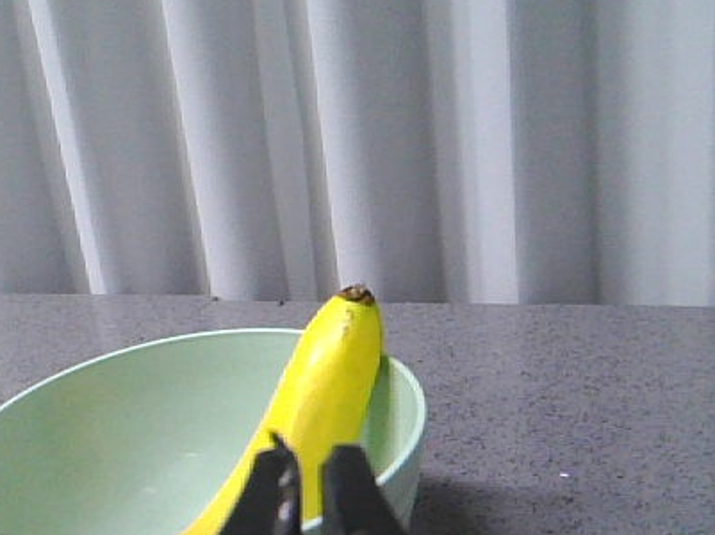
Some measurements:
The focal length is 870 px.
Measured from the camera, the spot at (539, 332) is 66 cm away.
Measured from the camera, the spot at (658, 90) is 65 cm away.
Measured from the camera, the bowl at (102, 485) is 43 cm away.
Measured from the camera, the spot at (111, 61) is 77 cm away.
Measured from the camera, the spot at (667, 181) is 67 cm away.
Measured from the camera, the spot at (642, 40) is 65 cm away.
